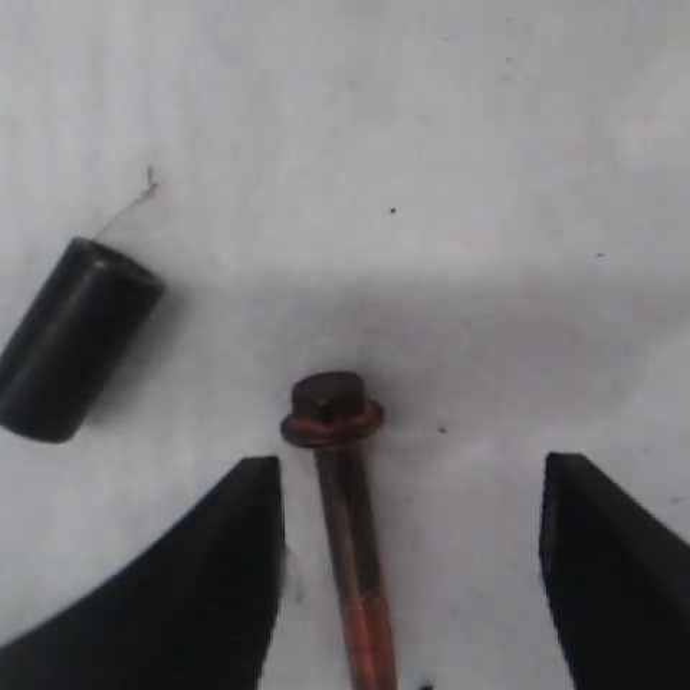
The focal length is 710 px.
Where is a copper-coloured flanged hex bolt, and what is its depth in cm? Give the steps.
Position in the image: (348, 546)
Edge pixels: (330, 373), (344, 641)
Size in the image = sqrt((344 - 330)^2 + (641 - 373)^2) = 268 px
Actual size ≈ 5.6 cm
Depth = focal length * actual size / size in the image = 710 * 5.6 / 268 = 14.8 cm
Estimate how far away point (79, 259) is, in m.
0.12
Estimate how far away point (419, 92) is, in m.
0.14
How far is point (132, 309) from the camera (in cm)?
12.3
